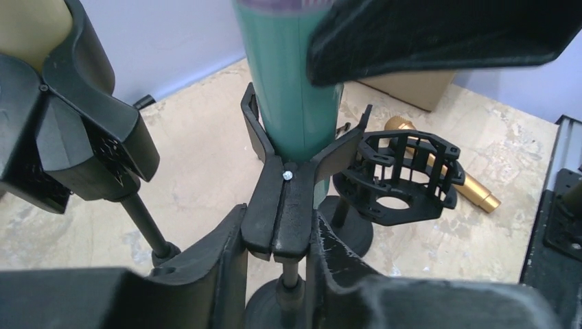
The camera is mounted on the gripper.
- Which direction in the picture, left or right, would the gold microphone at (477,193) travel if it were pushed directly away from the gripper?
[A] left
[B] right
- [B] right
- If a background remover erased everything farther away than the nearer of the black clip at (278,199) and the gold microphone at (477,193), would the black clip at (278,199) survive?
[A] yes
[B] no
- [A] yes
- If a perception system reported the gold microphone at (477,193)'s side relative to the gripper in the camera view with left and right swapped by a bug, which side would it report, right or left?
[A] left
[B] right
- [A] left
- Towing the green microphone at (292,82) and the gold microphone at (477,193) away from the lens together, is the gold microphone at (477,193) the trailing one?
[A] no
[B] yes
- [A] no
